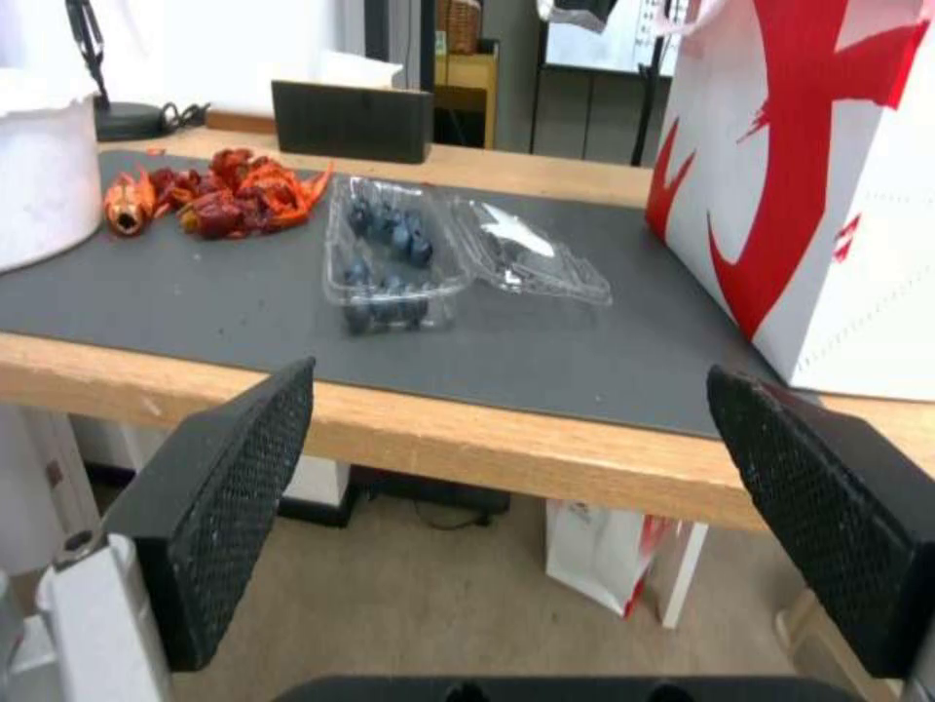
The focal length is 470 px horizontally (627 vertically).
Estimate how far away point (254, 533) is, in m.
0.09
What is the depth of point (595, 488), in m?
0.25
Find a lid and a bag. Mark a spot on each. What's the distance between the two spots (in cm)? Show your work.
Lid: pixel (511, 252), depth ≈ 37.1 cm
Bag: pixel (602, 549), depth ≈ 107.0 cm
Offset across the image ≈ 47.5 cm
Depth offset = 107.0 − 37.1 = 69.9 cm
Distance = √(offset across the image² + depth offset²) = √(47.5² + 69.9²) = 84.5 cm
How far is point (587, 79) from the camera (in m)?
2.56
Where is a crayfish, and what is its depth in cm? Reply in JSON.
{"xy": [244, 196], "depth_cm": 45.0}
